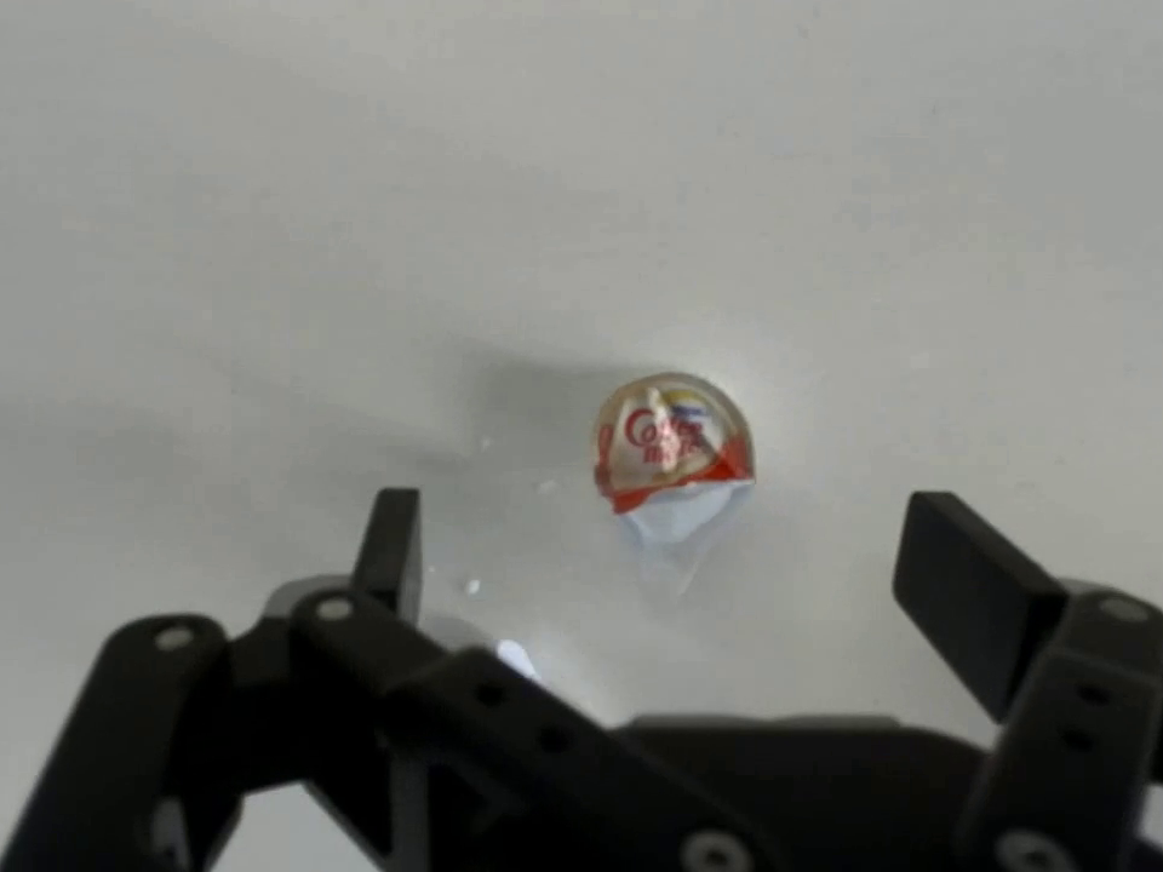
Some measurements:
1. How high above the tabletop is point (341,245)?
0.000 m
